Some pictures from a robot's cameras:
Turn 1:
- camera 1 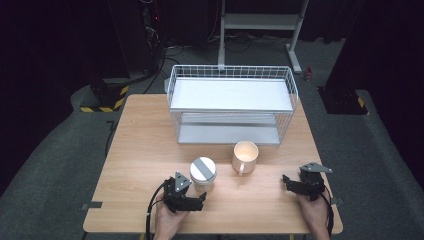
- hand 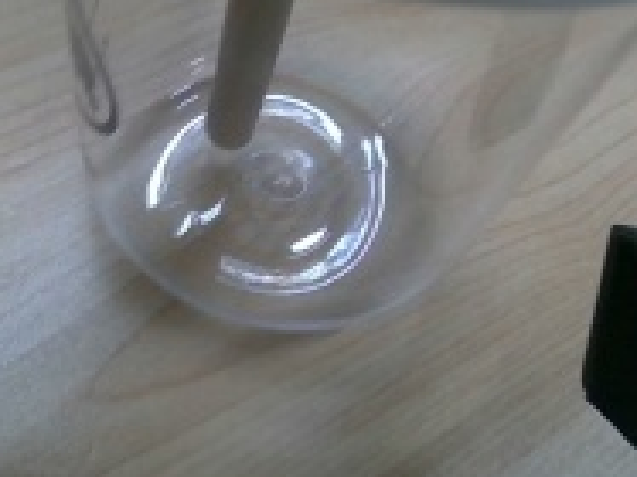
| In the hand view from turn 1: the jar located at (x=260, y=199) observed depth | 15 cm |
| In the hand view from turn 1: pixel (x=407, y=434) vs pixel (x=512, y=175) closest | pixel (x=407, y=434) |
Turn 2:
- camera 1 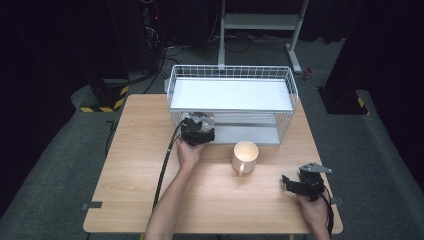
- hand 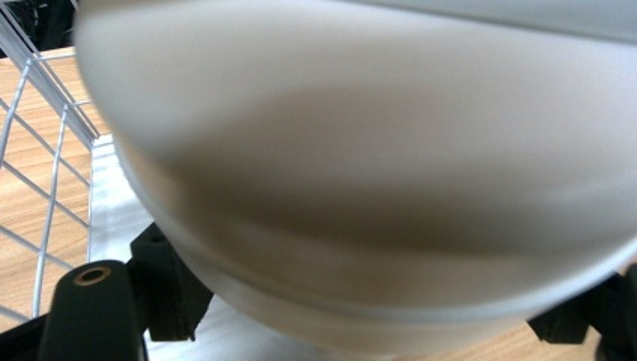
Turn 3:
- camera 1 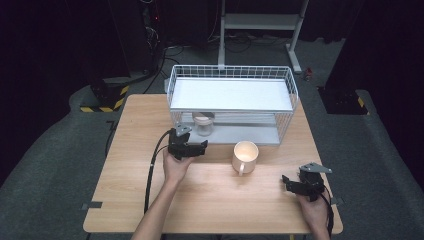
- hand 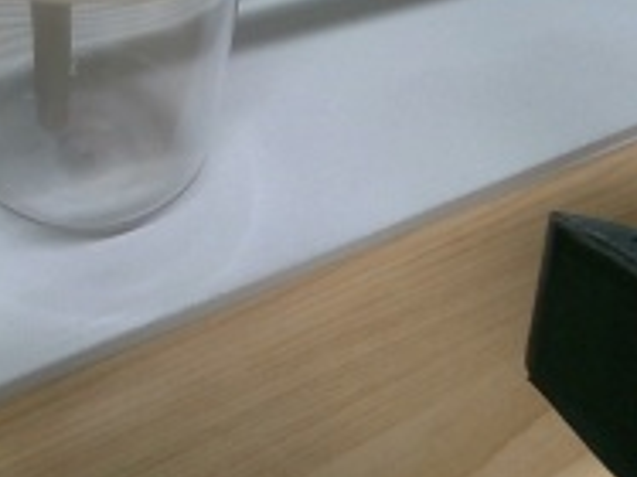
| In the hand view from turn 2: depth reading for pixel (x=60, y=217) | 17 cm |
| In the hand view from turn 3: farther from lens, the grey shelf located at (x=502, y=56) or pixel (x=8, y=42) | the grey shelf located at (x=502, y=56) |
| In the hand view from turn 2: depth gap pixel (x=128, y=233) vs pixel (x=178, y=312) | 8 cm |
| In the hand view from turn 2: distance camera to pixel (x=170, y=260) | 7 cm |
